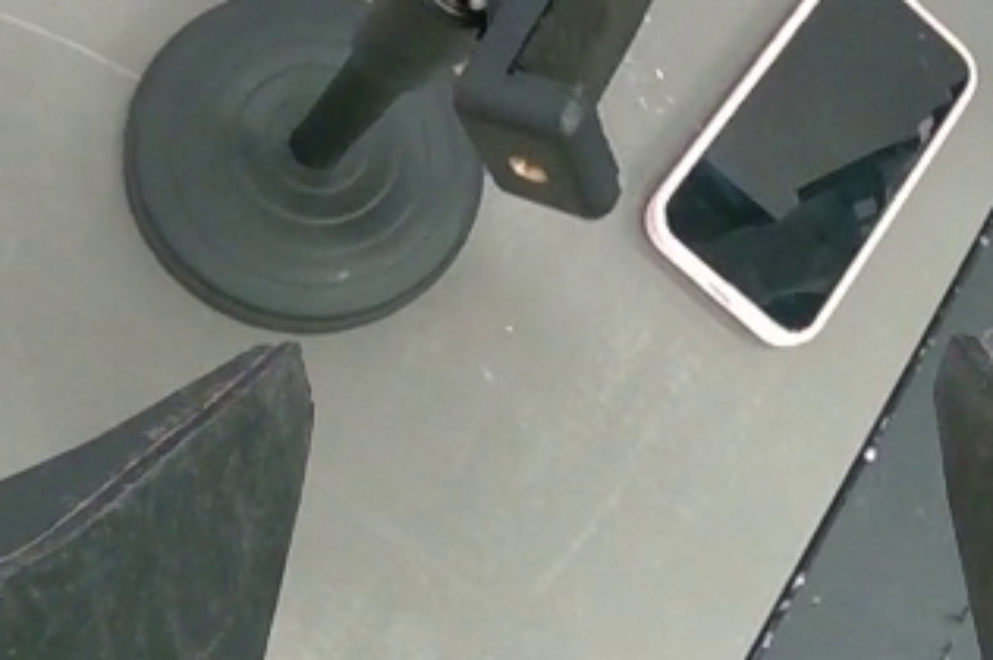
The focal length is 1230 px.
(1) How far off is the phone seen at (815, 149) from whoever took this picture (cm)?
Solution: 45.9 cm
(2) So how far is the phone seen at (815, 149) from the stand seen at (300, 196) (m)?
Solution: 0.190 m
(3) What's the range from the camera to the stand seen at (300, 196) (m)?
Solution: 0.381 m
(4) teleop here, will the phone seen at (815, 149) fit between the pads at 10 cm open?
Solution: yes
